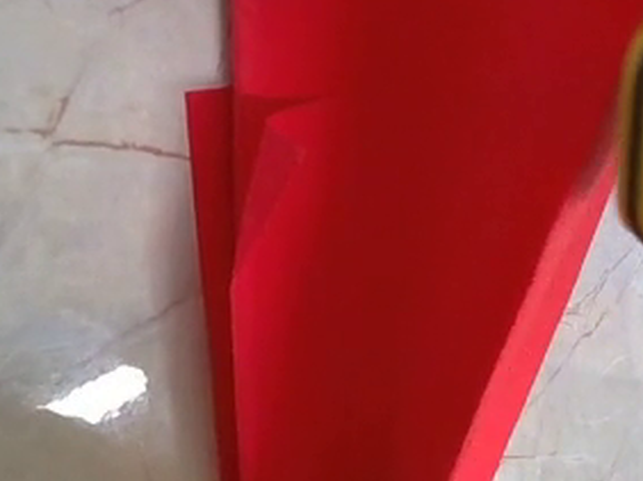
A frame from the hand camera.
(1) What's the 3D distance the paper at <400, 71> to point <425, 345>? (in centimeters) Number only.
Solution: 2.4
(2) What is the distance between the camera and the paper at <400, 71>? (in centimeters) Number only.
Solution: 7.7
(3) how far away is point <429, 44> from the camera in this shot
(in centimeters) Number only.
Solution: 7.6
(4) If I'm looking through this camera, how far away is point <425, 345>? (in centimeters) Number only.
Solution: 8.1
